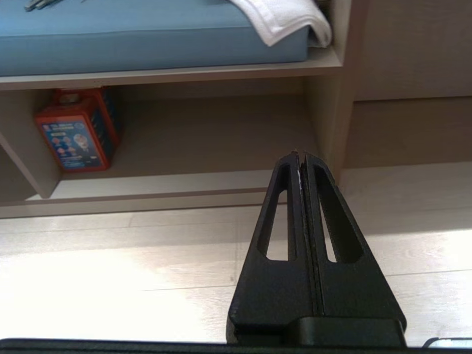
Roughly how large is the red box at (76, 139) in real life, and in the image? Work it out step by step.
Real span ≈ 19.6 cm
Edges: (64, 104), (88, 170)
Span in the image = sqrt((88 - 64)^2 + (170 - 104)^2) = 70 px
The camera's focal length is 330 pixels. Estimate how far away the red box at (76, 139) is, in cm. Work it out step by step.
Depth = focal length * real span / span in the image = 330 * 19.6 / 70 = 92.4 cm
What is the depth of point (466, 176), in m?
1.04
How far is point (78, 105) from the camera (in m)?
0.89
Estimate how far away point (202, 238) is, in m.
0.89
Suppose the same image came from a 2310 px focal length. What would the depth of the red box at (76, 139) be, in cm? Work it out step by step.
Depth = focal length * real span / span in the image = 2310 * 19.6 / 70 = 646.8 cm
